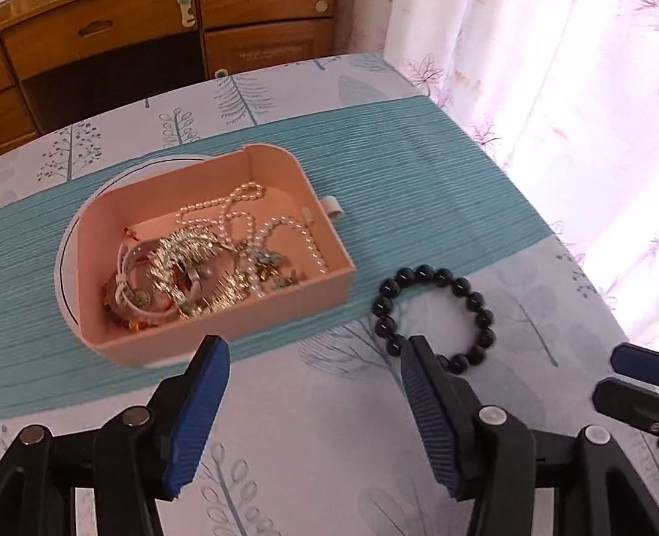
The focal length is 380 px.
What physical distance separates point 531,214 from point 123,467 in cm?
37.2

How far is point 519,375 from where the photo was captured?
246 mm

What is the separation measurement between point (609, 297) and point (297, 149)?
0.41 meters

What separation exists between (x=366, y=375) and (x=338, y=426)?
3.9 cm

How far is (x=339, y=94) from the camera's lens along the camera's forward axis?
1.335 feet

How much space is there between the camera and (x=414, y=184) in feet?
1.10

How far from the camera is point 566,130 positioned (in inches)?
13.52

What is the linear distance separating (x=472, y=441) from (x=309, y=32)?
0.97m

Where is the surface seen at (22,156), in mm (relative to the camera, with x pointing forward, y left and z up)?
(328, 370, 127)

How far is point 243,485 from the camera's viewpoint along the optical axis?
0.649ft

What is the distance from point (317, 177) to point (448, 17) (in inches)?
17.68

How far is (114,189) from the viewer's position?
251 millimetres

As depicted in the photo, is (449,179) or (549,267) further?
(449,179)

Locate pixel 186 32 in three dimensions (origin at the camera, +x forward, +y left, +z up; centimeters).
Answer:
(70.8, 33.2, 54.4)

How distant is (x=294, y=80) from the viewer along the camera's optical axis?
41.7 cm

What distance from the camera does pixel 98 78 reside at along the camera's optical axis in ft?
2.33

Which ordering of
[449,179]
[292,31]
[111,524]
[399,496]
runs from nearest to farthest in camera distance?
[111,524] → [399,496] → [449,179] → [292,31]

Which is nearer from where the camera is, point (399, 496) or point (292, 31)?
point (399, 496)

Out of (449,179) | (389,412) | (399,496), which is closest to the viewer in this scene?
(399,496)

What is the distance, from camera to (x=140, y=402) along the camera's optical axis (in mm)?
217

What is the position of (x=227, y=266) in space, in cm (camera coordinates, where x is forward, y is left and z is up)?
(27.3, 7.6, 0.1)

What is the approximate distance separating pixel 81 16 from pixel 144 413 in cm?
91.3

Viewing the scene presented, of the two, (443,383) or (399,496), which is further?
(399,496)
